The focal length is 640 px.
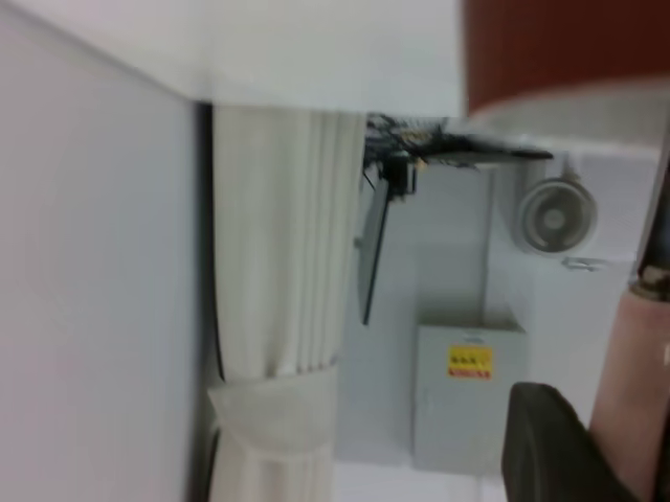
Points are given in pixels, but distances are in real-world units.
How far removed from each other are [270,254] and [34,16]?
14.69 inches

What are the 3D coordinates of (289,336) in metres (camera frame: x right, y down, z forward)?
(-0.046, 0.092, 0.728)

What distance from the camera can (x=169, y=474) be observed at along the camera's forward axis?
689 mm

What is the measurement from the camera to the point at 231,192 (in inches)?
26.64

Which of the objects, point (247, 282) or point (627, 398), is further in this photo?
point (247, 282)

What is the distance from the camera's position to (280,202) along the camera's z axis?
2.217ft

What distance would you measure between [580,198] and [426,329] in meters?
0.87

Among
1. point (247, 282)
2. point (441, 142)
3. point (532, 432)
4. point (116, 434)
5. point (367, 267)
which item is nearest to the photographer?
point (532, 432)

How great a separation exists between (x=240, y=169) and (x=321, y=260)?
0.456ft

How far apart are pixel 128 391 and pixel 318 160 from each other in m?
0.30

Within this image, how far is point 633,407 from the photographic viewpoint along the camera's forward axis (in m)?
0.12

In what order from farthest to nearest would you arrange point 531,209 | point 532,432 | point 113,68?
point 531,209, point 113,68, point 532,432

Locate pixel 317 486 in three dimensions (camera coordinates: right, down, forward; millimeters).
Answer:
(-14, 287, 796)

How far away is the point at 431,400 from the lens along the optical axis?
2.92m

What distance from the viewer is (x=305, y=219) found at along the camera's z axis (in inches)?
27.09

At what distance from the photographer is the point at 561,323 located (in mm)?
2851

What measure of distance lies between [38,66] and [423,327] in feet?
8.61

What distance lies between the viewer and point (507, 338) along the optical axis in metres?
2.85

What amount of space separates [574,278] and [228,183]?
2.46m

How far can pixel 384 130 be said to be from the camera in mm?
1402

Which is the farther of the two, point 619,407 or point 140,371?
point 140,371

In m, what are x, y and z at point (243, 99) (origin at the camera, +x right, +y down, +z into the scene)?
(-0.074, -0.135, 0.551)

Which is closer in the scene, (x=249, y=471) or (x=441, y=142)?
(x=249, y=471)
